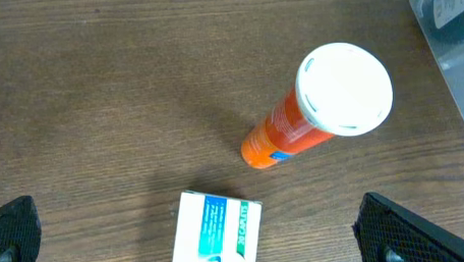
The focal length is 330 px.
up/down move to align with the white cap @ <323, 111> (tool frame) ... Up: 1.8 centimeters
remaining fingertip advance to the white cap @ <323, 111> ... 2.9 centimeters
the white cap @ <323, 111> horizontal side vs hand ... Right
